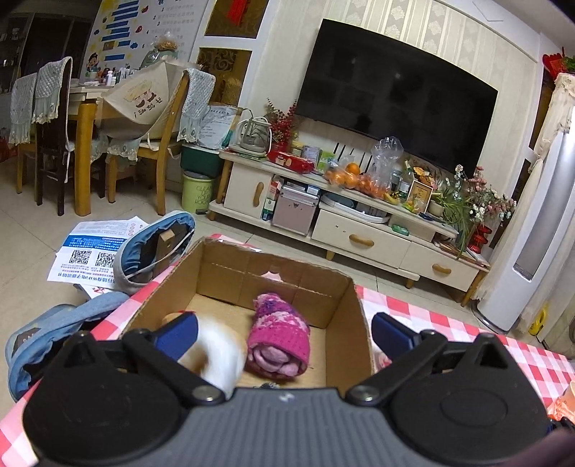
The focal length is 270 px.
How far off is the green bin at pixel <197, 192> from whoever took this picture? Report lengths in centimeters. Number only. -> 147.0
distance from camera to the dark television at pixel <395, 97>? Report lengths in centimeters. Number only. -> 119.9
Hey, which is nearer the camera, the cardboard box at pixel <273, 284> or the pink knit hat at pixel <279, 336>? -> pink knit hat
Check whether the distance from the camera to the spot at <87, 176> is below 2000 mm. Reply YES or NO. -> YES
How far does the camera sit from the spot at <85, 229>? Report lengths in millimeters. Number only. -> 535
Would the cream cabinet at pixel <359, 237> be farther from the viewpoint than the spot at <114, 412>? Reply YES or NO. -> YES
